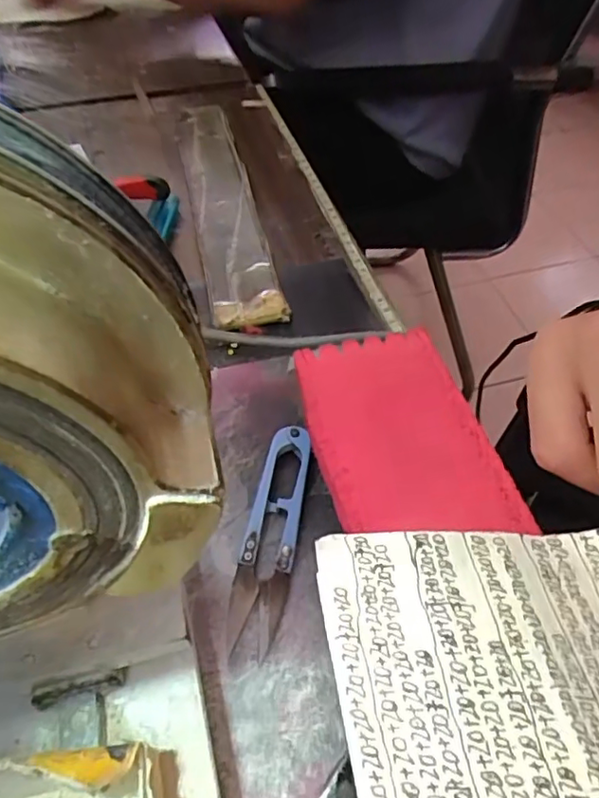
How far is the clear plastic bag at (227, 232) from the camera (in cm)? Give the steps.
Opposite edges: (210, 106), (254, 328)
Physical size ~ 15.8 cm
Size in pixels = sqrt((254 - 210)**2 + (328 - 106)**2) = 226 px
Focal length ~ 590 px
Distance from the camera = focal length * physical size / size in pixels = 590 * 15.8 / 226 = 41.2 cm
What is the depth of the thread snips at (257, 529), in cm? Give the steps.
Opposite edges: (284, 426), (233, 654)
Physical size ~ 10.0 cm
Size in pixels = sqrt((284 - 233)**2 + (654 - 426)**2) = 234 px
Distance from the camera = focal length * physical size / size in pixels = 590 * 10.0 / 234 = 25.2 cm
